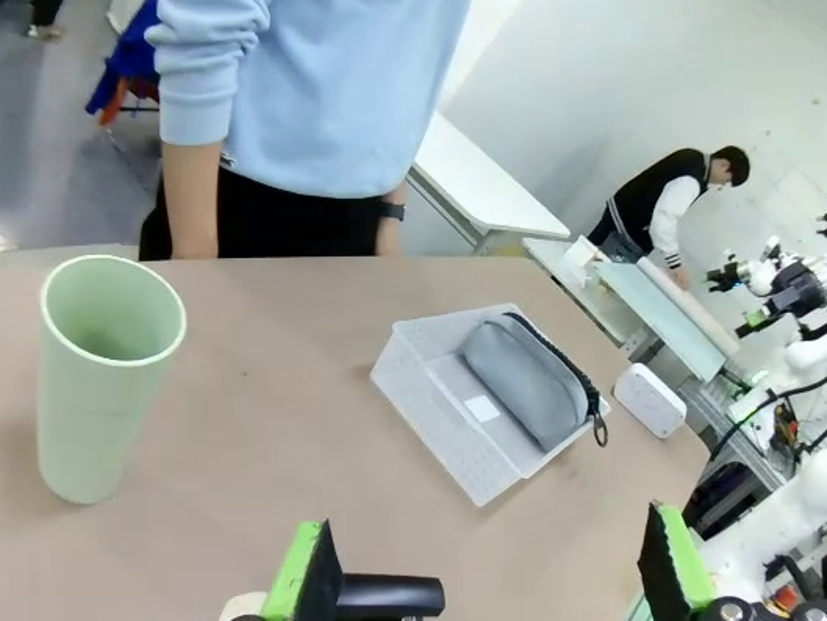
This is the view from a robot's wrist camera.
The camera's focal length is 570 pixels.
[request] How long is the grey pouch please?
[reply] I'd say 187 mm.
[request] Which would the camera see as farther away: the grey pouch or the white basket?
[reply] It would be the grey pouch.
[request] From this photo, how wide is the grey pouch?
[reply] Just about 102 mm.
[request] Q: distance between the grey pouch near [532, 377] and the white basket near [421, 369]?
[reply] My estimate is 197 mm.
